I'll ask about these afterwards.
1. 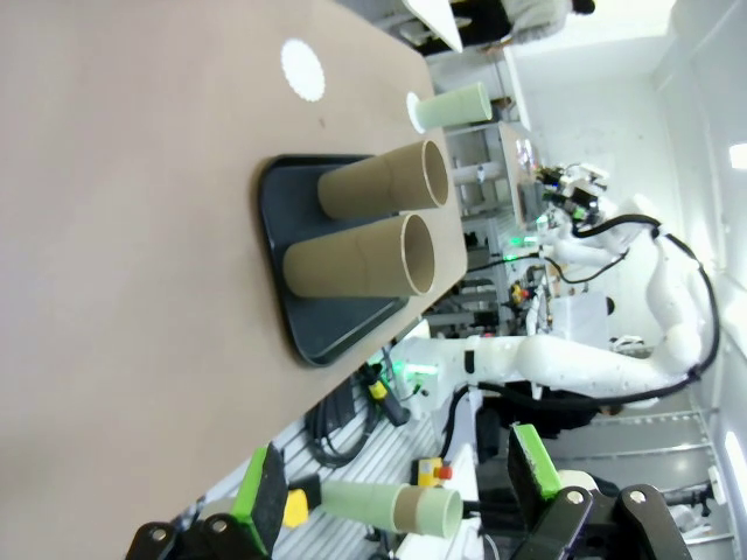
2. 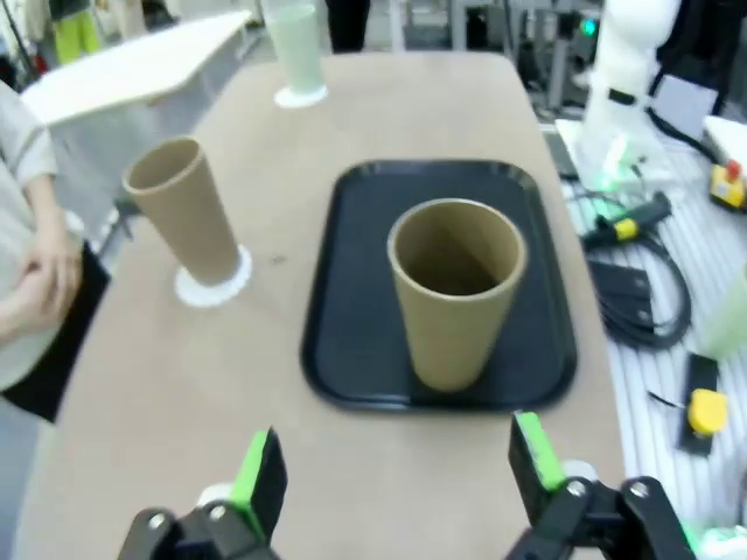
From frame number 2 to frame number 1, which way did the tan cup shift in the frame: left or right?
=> right
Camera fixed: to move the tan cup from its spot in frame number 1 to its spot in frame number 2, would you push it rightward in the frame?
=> no
